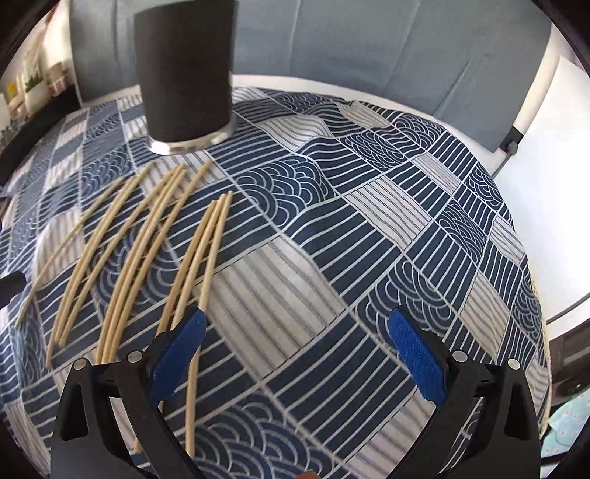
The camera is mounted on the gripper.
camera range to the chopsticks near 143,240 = 0.142 metres.
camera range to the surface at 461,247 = 0.193 metres.
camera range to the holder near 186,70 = 0.139 metres.
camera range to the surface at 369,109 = 0.329 metres.
